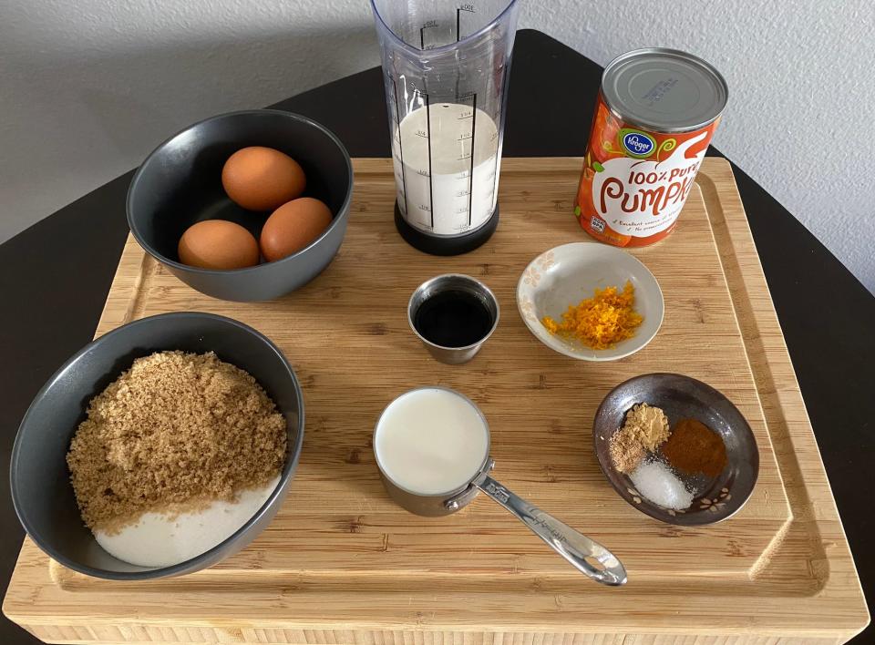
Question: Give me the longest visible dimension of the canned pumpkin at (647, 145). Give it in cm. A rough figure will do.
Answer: 12 cm

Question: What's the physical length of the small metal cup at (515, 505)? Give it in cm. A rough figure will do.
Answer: 15 cm

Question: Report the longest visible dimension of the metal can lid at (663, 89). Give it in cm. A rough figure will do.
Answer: 7 cm

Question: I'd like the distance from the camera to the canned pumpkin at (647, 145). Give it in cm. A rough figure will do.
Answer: 60 cm

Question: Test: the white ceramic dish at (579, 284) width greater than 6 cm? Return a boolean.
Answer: true

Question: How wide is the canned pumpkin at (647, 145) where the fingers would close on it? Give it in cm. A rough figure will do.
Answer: 7 cm

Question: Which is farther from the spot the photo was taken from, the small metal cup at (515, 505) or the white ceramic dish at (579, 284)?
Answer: the white ceramic dish

